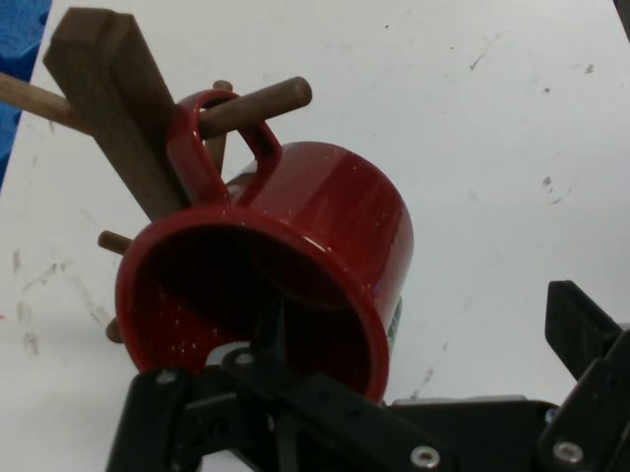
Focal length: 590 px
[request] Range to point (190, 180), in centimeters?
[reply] 19.1 cm
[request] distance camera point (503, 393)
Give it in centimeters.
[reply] 42.0 cm
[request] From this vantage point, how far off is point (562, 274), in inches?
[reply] 18.1 in
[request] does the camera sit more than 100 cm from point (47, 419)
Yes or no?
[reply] No
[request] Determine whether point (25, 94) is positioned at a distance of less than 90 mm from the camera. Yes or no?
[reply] No
